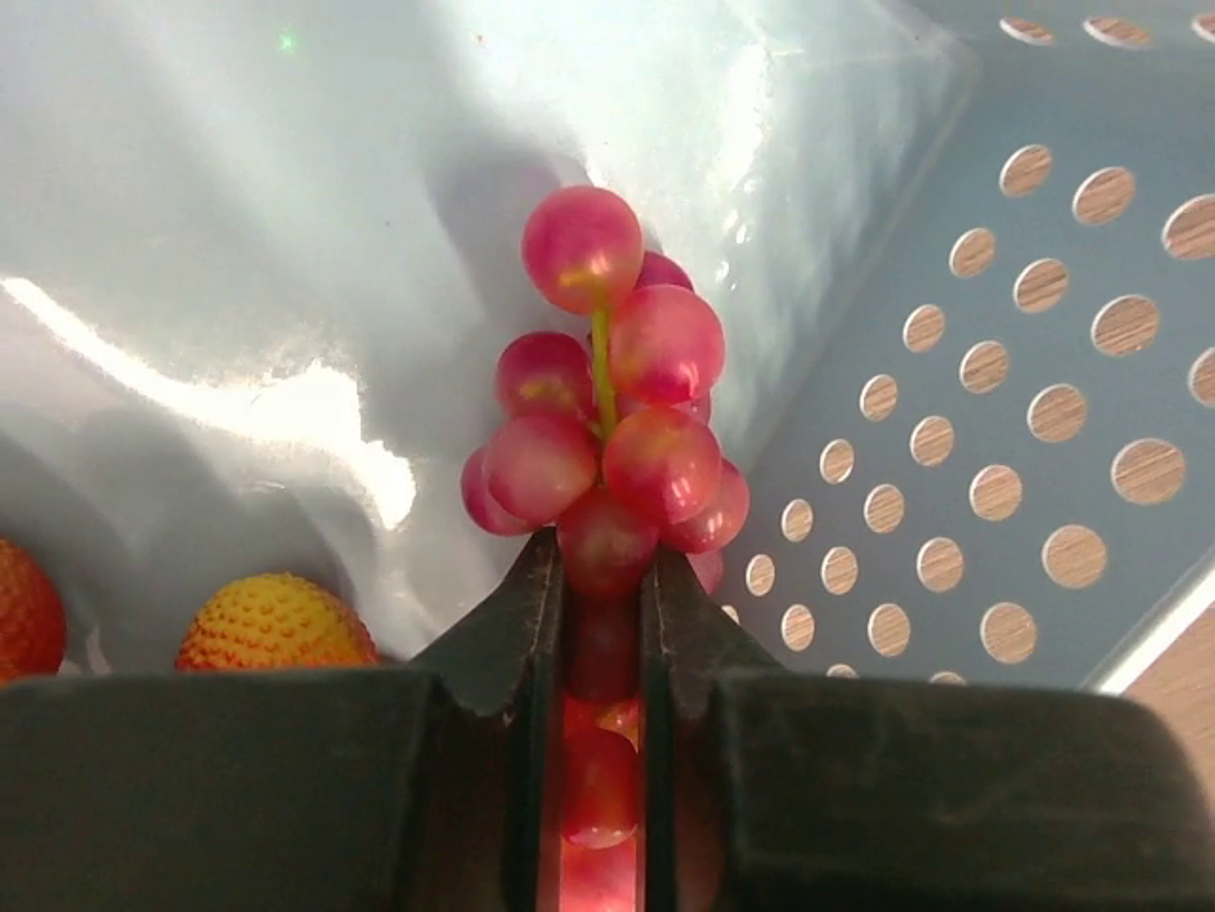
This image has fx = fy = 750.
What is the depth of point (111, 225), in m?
0.11
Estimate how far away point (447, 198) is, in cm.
12.0
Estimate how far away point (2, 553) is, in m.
0.12
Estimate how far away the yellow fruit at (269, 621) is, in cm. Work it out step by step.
Real size ≈ 2.8 cm
Edge pixels: (191, 623), (358, 619)
Apparent size = sqrt((358 - 191)^2 + (623 - 619)^2) = 167 px
Depth = focal length * real size / apparent size = 750 * 2.8 / 167 = 12.6 cm
